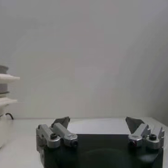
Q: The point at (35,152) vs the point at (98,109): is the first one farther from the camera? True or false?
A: False.
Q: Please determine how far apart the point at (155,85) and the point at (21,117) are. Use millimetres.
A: 691 mm.
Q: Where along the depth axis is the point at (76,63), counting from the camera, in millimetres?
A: 734 mm.
